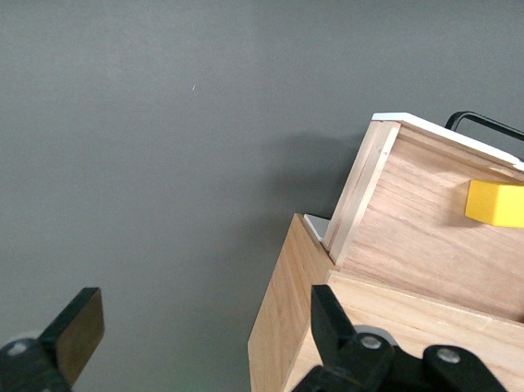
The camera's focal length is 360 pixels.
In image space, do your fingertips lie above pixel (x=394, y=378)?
Yes

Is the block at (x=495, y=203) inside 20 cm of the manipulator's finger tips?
No

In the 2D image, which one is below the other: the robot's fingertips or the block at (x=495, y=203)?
The robot's fingertips

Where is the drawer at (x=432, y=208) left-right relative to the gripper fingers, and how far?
Right 27.0 cm

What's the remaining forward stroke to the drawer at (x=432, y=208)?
29.7 cm

